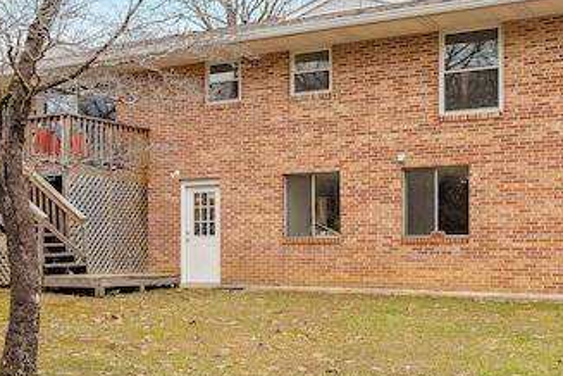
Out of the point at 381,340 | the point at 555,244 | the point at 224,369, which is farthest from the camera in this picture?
the point at 555,244

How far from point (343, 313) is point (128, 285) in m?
4.54

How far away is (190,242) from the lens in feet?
56.5

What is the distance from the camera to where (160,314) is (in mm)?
12253

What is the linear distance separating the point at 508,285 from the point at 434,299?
1232mm

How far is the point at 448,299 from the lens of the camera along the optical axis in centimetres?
1372

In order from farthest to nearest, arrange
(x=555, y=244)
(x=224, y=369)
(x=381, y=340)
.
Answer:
(x=555, y=244) > (x=381, y=340) > (x=224, y=369)

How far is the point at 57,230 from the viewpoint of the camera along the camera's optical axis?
15.4 meters

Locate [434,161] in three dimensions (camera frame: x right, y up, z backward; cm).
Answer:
(250, 44, -1469)

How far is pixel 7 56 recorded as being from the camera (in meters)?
7.11

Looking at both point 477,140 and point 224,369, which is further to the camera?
point 477,140

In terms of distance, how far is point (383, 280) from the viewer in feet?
49.7

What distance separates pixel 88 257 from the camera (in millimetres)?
15957

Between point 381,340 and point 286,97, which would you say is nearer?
point 381,340

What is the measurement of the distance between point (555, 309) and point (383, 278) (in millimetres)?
3435

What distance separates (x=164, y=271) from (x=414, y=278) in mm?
5107

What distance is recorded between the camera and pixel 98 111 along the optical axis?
18.9m

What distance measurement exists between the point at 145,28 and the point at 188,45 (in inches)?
19.4

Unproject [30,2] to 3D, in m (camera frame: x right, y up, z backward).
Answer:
(-2.12, 1.56, -7.40)

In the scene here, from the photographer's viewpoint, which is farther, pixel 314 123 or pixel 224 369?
pixel 314 123

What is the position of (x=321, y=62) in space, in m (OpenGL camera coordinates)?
(0.71, 2.23, -15.90)

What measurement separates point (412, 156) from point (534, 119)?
6.80 ft

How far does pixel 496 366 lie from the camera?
27.4ft
